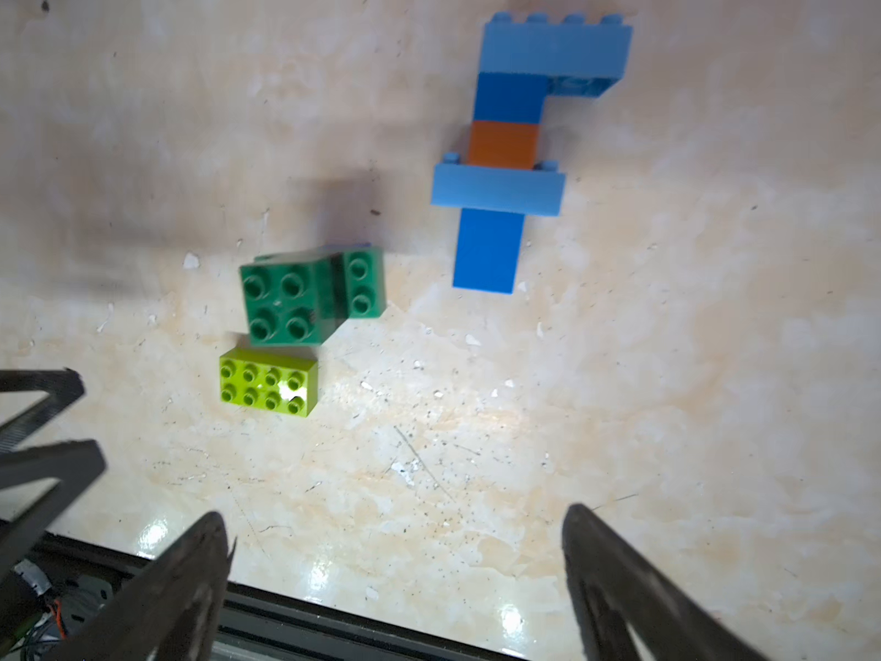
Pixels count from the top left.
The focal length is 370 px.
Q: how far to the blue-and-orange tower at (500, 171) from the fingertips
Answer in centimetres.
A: 15.5 cm in a straight line.
